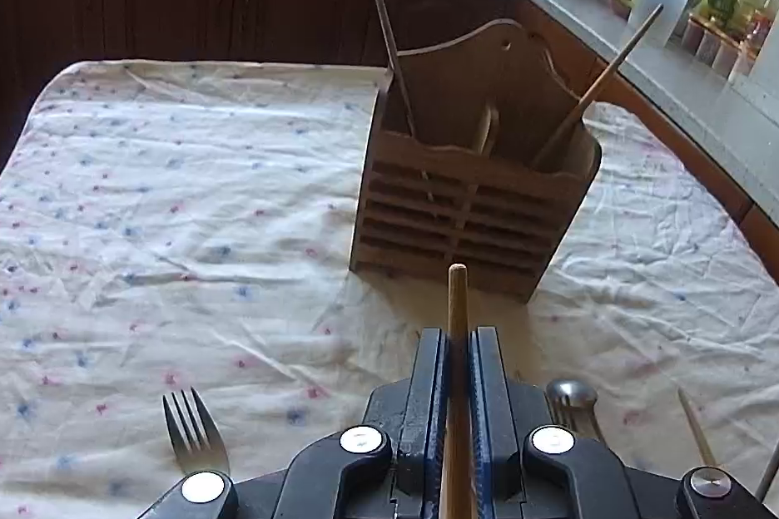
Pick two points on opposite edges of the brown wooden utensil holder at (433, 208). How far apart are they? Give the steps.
Physical size ≈ 14.5 cm
Edge pixels: (371, 134), (594, 174)
Apparent size = sqrt((594 - 371)^2 + (174 - 134)^2) = 227 px
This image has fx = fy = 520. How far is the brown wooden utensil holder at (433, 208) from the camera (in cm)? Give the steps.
Depth = focal length * physical size / apparent size = 520 * 14.5 / 227 = 33.2 cm
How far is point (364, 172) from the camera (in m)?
0.325
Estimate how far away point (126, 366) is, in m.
0.253
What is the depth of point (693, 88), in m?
0.863
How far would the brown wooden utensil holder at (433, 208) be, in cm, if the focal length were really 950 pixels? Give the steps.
Depth = focal length * physical size / apparent size = 950 * 14.5 / 227 = 60.7 cm
